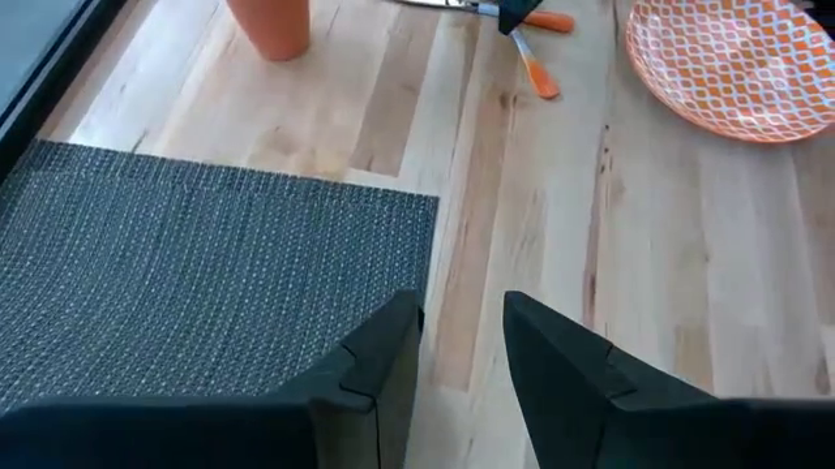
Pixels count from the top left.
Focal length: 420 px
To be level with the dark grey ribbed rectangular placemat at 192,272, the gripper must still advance 0.195m.
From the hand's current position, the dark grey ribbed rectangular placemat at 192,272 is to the left.
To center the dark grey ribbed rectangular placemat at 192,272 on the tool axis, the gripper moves 0.185m to the left and 0.079m down.
